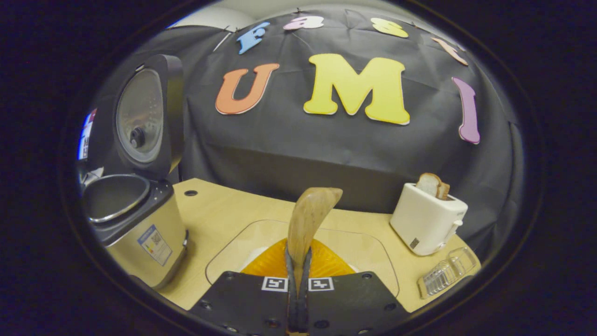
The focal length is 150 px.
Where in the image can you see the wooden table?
(219, 210)

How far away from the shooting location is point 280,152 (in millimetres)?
578

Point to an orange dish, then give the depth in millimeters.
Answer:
(336, 266), 89 millimeters

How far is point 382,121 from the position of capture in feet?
1.384

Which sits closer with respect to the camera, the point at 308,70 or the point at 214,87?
the point at 308,70

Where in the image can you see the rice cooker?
[140, 238]

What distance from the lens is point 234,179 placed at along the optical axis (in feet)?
2.332

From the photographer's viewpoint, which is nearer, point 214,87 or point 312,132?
point 312,132

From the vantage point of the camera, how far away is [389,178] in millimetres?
466

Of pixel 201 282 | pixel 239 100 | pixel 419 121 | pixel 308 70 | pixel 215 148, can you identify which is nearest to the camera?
pixel 201 282

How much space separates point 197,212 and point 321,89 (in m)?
0.618

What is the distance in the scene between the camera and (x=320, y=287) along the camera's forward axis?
0.062 m

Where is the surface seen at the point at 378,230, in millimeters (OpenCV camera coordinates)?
(246, 163, 388)

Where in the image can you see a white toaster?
(426,219)

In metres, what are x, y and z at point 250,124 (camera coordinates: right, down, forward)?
(-0.197, -0.278, 0.599)

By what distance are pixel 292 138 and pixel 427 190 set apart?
1.595 ft

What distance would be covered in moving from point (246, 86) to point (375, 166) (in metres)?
0.690

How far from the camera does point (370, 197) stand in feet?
1.684

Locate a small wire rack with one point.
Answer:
(446, 273)

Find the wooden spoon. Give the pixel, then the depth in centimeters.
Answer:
(307,219), 10.7 centimeters

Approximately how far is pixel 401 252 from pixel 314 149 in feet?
1.510

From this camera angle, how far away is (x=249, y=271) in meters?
0.081

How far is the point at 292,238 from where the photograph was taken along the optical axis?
0.107 meters
